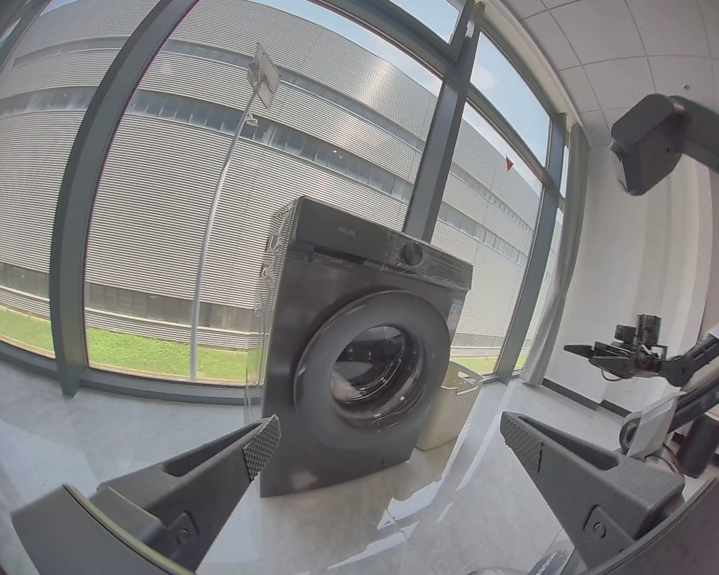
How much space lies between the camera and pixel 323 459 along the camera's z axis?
0.607 meters

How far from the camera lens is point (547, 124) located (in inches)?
66.56

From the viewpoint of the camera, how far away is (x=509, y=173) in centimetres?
156.9

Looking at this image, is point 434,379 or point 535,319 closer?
point 434,379

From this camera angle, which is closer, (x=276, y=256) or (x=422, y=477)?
(x=276, y=256)

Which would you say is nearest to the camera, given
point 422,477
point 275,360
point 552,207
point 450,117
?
point 275,360

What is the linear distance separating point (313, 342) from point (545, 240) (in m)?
2.242

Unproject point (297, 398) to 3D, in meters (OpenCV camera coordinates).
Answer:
(-0.144, 0.250, 0.504)

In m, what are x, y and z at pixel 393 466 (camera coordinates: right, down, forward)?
(0.118, 0.710, 0.788)

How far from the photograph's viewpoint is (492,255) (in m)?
1.626

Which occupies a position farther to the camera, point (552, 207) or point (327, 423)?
point (552, 207)

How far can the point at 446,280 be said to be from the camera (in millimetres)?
675

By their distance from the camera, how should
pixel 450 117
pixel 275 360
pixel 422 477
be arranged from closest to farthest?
pixel 275 360, pixel 422 477, pixel 450 117

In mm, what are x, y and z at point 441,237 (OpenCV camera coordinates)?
(489, -305, 1364)

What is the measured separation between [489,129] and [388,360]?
5.615 ft

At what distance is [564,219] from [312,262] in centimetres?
255.2

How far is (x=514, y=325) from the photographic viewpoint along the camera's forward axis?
1.910 metres

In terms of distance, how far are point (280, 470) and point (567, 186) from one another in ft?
9.953

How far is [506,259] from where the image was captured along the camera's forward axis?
172.9cm

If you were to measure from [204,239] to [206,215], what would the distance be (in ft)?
0.314

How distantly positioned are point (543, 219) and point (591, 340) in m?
1.289

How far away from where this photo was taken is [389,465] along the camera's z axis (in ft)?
2.528

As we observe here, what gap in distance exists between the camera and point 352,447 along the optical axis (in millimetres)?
631
